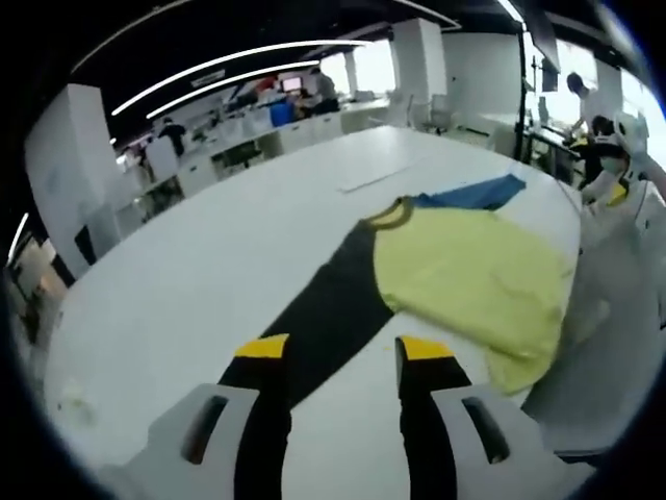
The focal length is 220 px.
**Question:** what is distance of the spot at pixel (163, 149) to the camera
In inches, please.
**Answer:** 59.1 in or so.

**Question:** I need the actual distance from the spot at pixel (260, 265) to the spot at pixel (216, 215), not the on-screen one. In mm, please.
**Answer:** 350 mm or so.

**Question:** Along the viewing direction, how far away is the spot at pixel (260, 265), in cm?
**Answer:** Around 40.6 cm.

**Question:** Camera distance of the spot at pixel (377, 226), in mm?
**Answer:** Depth: 438 mm.

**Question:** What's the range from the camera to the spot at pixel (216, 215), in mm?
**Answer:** Around 623 mm.

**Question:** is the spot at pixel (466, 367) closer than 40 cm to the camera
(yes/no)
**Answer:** yes

